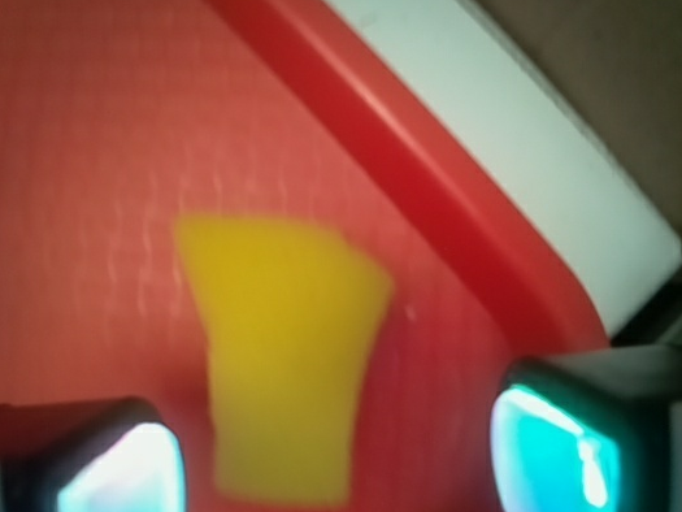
Find the distance between the point at (170, 50) and the camera. Report lengths in millimeters.

136 millimetres

Compute the depth of the point at (191, 267) in camera coordinates. Report lengths in millimeters.

129 millimetres

Depth of the point at (256, 289) from the viewer? Report lengths in millimeters.

128 millimetres

Q: distance between the point at (191, 267) and the point at (238, 70)? Report lengths in millimeters.

64 millimetres

Taking depth into account, what's the distance between the point at (170, 50) and the point at (73, 352)? Report lengths in millimeters.

99 millimetres

